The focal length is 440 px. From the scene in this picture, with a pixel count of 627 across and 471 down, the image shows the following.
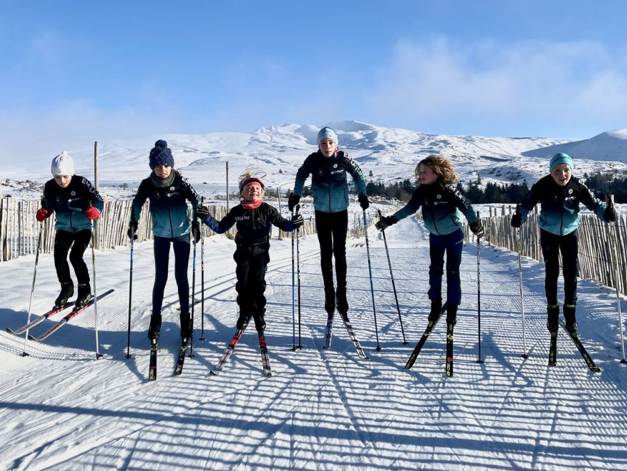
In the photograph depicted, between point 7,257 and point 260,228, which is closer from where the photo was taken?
point 260,228

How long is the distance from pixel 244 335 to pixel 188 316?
2.59ft

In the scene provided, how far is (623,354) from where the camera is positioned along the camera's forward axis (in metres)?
3.82

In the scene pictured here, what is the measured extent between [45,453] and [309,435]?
1567 millimetres

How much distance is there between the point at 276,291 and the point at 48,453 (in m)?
5.49

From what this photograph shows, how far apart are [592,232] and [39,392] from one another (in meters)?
8.96

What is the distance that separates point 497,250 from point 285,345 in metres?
14.3

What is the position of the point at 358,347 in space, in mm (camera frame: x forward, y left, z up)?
(4276, -442, -1091)

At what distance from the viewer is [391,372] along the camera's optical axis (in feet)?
12.5

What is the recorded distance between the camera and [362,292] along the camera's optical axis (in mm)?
7712

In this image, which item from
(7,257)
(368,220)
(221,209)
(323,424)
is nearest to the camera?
(323,424)

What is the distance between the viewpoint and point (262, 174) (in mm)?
5138

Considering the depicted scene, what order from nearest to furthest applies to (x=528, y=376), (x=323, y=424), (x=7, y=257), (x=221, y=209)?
(x=323, y=424) → (x=528, y=376) → (x=7, y=257) → (x=221, y=209)

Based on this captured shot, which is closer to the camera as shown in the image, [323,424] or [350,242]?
[323,424]

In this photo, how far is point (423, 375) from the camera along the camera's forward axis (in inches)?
146

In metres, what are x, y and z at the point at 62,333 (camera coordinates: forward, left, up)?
(5.11, 2.89, -1.13)

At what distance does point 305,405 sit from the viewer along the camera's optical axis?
3.18 m

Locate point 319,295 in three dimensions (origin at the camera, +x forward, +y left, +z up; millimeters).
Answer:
(7485, -99, -1027)

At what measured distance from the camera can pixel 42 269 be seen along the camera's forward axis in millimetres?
8773

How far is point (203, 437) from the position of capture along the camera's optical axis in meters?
2.76

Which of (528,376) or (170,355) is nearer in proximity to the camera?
(528,376)

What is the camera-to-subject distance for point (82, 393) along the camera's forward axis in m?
3.50

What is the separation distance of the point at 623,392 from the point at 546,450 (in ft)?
4.04
